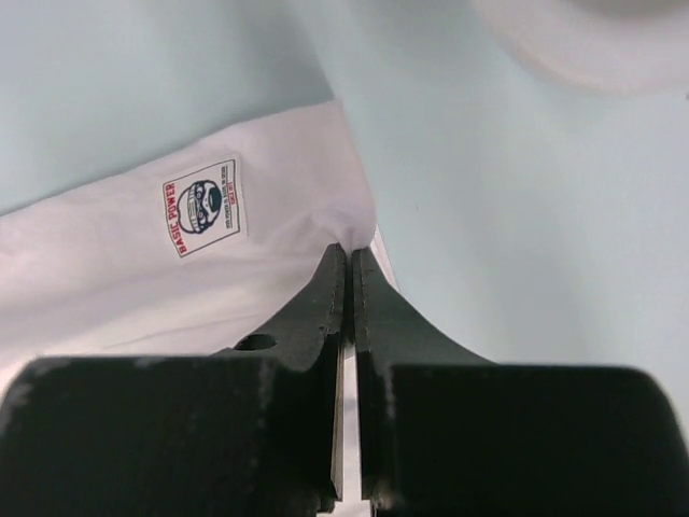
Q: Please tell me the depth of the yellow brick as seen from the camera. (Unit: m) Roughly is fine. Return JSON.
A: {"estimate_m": null}
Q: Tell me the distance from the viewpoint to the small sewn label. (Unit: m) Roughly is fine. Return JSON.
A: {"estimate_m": 0.19}
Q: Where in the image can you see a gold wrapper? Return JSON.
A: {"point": null}
